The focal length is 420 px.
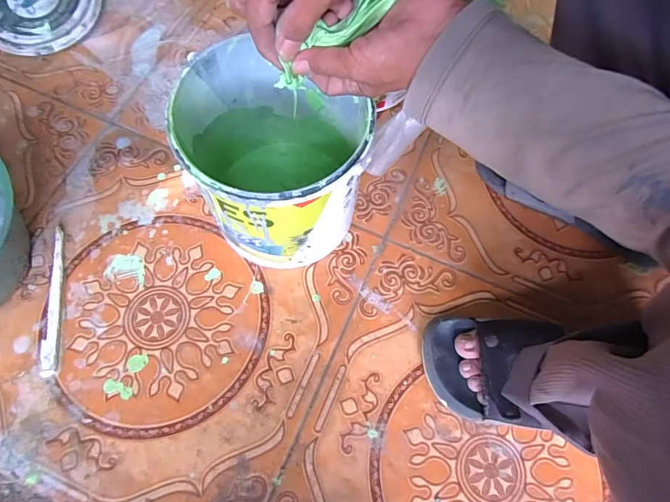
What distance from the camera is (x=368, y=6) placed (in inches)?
12.14

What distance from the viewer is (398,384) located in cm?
46.5

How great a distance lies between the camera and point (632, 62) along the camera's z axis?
36.4 centimetres

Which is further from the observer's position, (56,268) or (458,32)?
(56,268)

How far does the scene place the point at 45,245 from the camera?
1.662ft

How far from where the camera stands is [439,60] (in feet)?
0.888

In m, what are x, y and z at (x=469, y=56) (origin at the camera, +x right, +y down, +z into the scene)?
(0.085, -0.123, 0.264)

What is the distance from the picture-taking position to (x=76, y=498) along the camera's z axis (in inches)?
16.37

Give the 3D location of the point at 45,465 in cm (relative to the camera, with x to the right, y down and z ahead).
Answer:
(-29.3, 21.8, 42.6)

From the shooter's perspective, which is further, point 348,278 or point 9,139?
point 9,139

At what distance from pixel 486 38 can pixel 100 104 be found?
53.6cm

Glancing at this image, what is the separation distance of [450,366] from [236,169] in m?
0.348

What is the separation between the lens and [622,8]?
345 millimetres

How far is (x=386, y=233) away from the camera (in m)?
0.530

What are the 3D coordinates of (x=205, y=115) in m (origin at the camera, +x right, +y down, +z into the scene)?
(-0.135, -0.142, 0.439)

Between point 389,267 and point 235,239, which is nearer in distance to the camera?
point 235,239

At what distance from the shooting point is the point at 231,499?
42.1 centimetres

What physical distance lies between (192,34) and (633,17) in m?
0.562

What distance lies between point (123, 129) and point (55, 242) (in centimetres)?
17.6

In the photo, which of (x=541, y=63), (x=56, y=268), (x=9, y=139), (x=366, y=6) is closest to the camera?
(x=541, y=63)

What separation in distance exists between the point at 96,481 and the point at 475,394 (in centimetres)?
39.8

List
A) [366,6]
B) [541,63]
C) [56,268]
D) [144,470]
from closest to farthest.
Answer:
1. [541,63]
2. [366,6]
3. [144,470]
4. [56,268]

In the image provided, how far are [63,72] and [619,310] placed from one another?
0.806 m
